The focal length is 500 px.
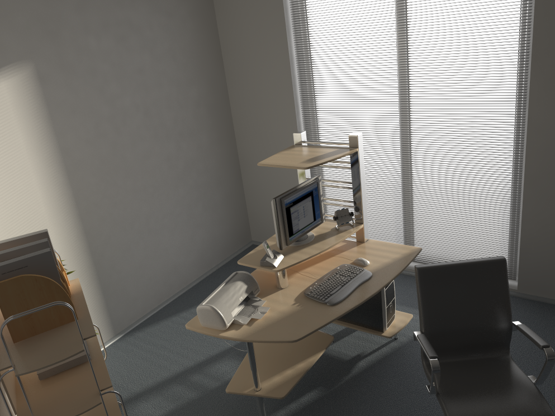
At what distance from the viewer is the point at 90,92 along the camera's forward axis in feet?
12.5

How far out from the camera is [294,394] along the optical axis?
11.1 feet

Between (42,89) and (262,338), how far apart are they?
2.33 meters

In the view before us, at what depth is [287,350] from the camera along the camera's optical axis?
3.39 meters

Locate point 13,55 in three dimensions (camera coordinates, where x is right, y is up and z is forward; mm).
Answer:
(-1761, 1017, 3308)

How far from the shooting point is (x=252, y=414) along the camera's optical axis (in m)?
3.27

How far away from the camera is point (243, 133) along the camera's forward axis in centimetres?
516

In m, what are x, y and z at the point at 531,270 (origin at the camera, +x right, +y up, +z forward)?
(2.04, -0.50, 3.97)

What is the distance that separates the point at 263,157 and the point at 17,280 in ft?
11.4

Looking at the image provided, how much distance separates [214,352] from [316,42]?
9.10ft

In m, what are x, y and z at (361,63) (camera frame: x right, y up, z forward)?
(0.71, 1.23, 4.21)

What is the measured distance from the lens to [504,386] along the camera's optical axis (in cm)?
250

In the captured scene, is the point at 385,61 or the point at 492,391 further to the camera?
the point at 385,61

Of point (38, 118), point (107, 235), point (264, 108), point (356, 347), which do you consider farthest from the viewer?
point (264, 108)

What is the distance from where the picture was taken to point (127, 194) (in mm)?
4197

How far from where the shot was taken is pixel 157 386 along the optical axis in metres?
3.64

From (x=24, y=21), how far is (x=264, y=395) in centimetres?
292

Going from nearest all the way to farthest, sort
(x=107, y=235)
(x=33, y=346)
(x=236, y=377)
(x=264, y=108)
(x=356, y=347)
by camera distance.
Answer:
(x=33, y=346), (x=236, y=377), (x=356, y=347), (x=107, y=235), (x=264, y=108)

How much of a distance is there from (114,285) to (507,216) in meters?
3.30

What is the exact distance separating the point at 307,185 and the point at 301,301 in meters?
0.81

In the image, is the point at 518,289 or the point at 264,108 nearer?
the point at 518,289

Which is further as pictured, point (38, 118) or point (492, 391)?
point (38, 118)

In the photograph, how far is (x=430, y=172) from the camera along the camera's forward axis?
166 inches
